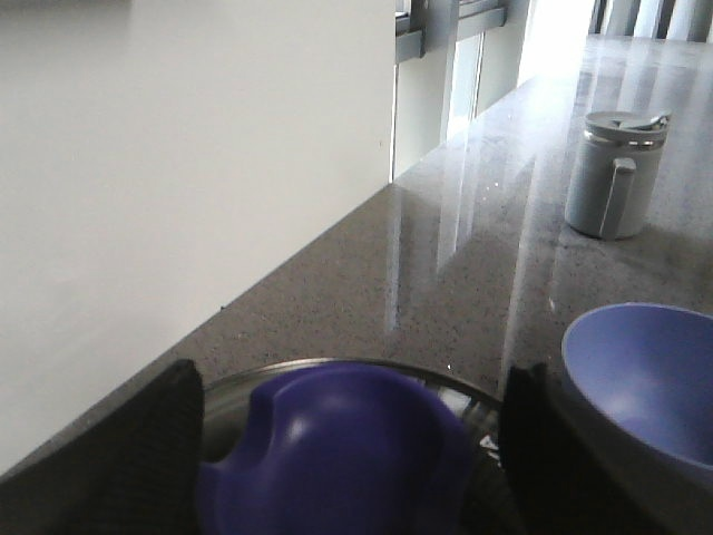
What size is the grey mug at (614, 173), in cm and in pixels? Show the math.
Actual size ≈ 14.0 cm
Edges: (599, 237), (629, 113)
Size in the image = √((629 − 599)² + (237 − 113)²) = 128 px
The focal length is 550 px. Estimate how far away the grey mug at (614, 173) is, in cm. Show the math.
Depth = focal length × actual size ÷ size in the image = 550 × 14.0 ÷ 128 = 60.2 cm
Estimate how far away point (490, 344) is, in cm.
45.3
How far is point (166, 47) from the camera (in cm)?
37.3
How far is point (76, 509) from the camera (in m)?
0.06
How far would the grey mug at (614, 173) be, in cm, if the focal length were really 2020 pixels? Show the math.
Depth = focal length × actual size ÷ size in the image = 2020 × 14.0 ÷ 128 = 220.9 cm
